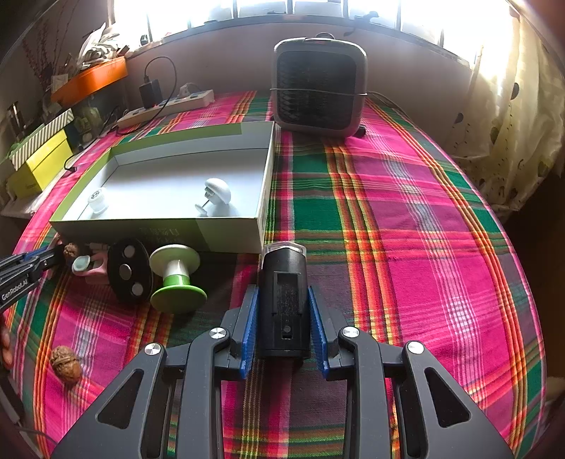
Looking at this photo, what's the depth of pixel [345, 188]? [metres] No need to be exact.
0.19 m
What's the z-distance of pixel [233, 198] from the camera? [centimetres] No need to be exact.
18 cm
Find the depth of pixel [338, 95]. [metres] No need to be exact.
0.21 m
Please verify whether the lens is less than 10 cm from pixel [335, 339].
yep
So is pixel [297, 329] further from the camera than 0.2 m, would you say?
nope
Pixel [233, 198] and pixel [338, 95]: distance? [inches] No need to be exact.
7 in
